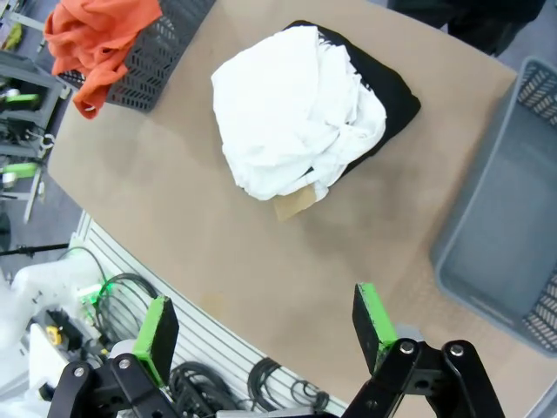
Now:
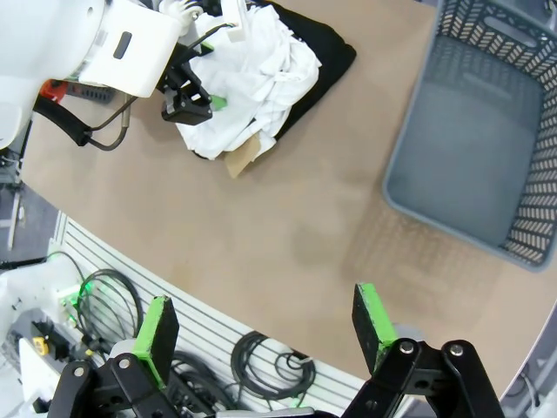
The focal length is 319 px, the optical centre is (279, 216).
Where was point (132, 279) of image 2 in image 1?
[157, 287]
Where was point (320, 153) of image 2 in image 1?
[371, 207]
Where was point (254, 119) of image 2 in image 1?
[312, 169]
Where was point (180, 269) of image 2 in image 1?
[213, 297]
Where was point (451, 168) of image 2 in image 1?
[495, 238]
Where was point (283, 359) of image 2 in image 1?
[300, 385]
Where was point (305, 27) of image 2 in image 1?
[372, 70]
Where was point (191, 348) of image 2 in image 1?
[209, 362]
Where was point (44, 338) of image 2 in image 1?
[58, 328]
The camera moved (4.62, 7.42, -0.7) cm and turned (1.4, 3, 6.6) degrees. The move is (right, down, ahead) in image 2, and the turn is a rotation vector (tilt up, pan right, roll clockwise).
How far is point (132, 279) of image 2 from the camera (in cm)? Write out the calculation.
Match in image 1: (157, 287)
Lens distortion: too large to triangulate
Depth ≈ 71.8 cm
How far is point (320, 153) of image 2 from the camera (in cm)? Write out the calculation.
Match in image 1: (371, 207)
Lens distortion: small
Corrected for the turn = (371, 207) rotated by (-1.4, -3, -6.6) degrees = (352, 205)
Shift in y = 205 − 153 = 52 px
Pixels from centre = 205 − 216 = -11 px
Depth = (focal length × move down − pixels from centre × move ahead) / shift = (319 × 7.42 − (-11) × (-0.7)) / 52 = (2366.98 − 7.7) / 52 = 2359.28 / 52 = 45.4 cm
